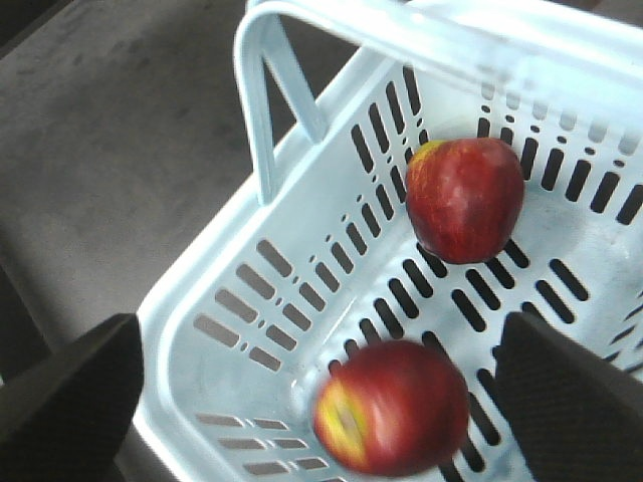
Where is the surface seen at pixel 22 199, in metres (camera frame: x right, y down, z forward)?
(-0.310, -0.028, 0.517)

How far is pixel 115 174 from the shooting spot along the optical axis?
0.506 meters

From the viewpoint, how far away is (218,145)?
0.495m

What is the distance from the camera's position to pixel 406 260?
37.0 cm

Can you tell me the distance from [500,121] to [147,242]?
31.7 cm

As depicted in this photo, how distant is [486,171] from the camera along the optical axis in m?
0.299

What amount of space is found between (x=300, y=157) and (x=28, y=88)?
0.496 metres

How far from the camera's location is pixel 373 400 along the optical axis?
0.831 ft

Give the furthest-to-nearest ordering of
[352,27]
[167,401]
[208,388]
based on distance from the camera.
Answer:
[208,388]
[167,401]
[352,27]

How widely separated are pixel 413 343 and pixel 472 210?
86 mm

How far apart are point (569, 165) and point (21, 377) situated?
0.312 metres

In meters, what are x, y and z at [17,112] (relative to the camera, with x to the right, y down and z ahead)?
(-0.355, -0.131, 0.582)

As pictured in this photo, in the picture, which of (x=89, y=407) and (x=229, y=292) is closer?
(x=89, y=407)

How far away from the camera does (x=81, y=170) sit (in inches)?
20.40

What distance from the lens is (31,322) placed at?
0.435m

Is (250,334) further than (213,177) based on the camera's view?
No

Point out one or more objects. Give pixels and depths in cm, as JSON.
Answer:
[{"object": "basket", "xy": [190, 301], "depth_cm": 25.1}]

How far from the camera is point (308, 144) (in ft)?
0.851
